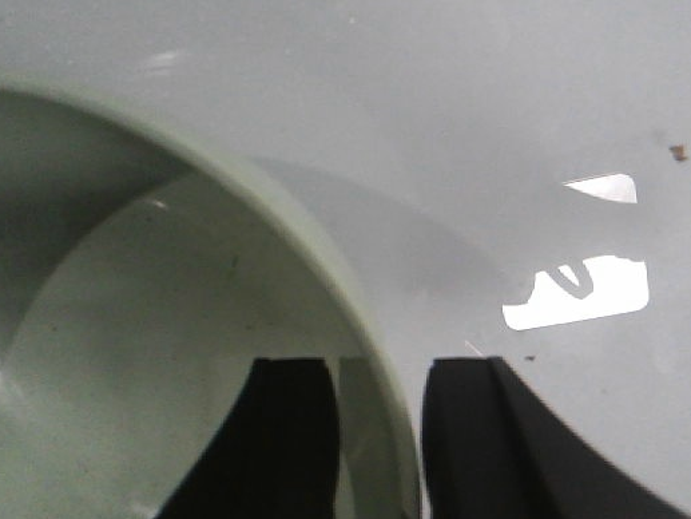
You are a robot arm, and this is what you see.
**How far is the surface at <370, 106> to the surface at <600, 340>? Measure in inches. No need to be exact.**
around 3 in

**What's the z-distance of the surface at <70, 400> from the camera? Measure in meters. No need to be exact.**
around 0.16 m

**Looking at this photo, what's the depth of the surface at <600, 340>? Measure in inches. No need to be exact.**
around 6 in

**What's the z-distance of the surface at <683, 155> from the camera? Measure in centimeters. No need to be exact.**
around 15 cm

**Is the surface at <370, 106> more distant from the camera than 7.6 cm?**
yes

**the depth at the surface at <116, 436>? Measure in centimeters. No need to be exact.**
around 16 cm

